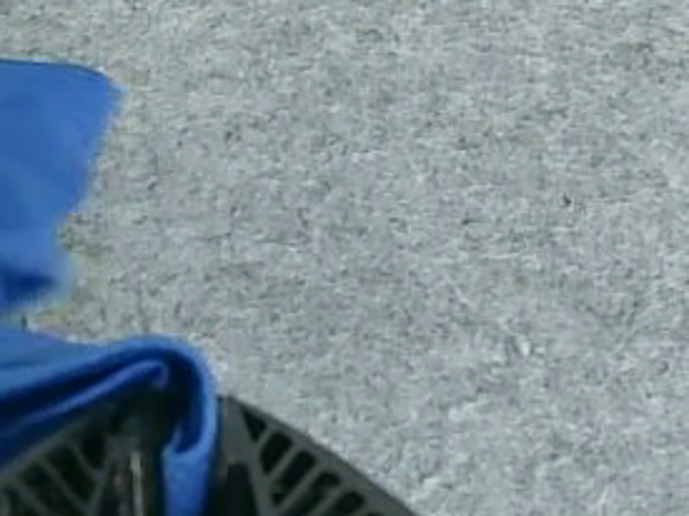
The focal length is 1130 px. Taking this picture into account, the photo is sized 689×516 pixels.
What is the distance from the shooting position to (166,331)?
286 mm

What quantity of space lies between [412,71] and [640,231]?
77 millimetres

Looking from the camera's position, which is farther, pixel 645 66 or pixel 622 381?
pixel 645 66

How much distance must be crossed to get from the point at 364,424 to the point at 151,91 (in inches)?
4.40

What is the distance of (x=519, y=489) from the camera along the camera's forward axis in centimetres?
27.3

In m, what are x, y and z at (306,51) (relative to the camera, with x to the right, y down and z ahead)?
(-0.011, -0.059, 0.323)

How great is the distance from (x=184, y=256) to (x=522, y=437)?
0.096m

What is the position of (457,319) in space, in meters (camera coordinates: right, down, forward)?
(0.028, 0.015, 0.290)

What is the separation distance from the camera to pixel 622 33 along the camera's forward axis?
32.9 cm

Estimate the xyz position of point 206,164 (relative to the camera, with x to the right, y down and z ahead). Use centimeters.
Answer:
(-3.8, -2.6, 30.6)

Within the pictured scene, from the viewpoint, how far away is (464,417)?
0.917ft

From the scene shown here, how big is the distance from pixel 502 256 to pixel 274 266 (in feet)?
0.195

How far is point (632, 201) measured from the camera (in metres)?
0.305

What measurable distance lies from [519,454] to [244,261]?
84 millimetres

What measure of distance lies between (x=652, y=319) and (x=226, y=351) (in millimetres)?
108

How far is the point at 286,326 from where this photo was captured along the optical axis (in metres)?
0.288

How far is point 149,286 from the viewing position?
0.291m

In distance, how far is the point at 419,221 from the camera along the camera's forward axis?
0.987 feet

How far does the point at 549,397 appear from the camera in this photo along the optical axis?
0.926 ft
